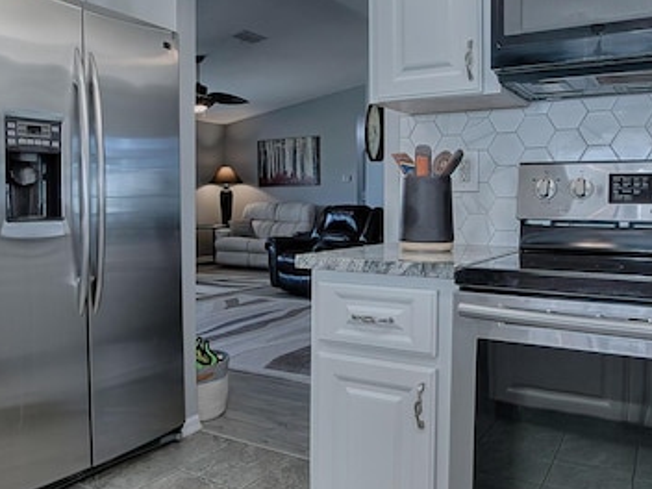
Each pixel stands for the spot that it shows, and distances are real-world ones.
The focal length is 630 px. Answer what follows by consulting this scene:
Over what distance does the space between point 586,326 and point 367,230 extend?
242 inches

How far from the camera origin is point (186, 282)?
2870 mm

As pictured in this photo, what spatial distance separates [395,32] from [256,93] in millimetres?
7573

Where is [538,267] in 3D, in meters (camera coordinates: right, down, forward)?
(0.48, 0.05, 1.45)

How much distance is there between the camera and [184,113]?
288 centimetres

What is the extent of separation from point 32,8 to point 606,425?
7.01 feet

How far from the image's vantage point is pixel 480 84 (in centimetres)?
179

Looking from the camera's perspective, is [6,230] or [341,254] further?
[6,230]

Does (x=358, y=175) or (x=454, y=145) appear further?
(x=358, y=175)

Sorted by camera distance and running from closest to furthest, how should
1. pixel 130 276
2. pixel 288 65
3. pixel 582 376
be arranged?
pixel 582 376 → pixel 130 276 → pixel 288 65

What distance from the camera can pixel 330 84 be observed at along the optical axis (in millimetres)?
9299

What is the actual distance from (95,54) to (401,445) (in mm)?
1766

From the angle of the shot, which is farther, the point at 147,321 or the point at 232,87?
the point at 232,87

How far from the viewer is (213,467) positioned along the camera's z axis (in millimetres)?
2603

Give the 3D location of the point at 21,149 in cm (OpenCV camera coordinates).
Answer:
(-104, -33, 214)

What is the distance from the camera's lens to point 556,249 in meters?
1.84

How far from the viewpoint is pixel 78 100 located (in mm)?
2275

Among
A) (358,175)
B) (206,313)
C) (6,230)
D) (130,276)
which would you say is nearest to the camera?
(6,230)

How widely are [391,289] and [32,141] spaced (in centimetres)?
140

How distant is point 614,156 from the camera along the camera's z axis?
6.10 ft

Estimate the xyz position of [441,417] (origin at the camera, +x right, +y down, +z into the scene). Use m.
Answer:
(0.28, 0.41, 1.54)

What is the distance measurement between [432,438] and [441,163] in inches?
30.3

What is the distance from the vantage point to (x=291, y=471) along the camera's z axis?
2.57 metres
